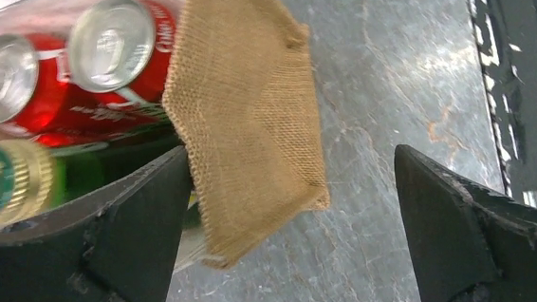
(1) Operator check: the green-and-gold cap left or right of TCP?
Solution: left
(2) Does the red cola can at pixel (120,46) appear on the right-hand side relative to the gripper?
Solution: no
(3) If the gripper moves 100 mm in the direction it points, is it still short of the red cola can at pixel (120,46), or not?
Solution: no
(4) Suppose you drive the end effector forward by 22 mm. Would you still come up short of the bag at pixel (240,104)?
Solution: yes
(5) Is the bag on the left or right of the gripper as seen in the photo?
Solution: left
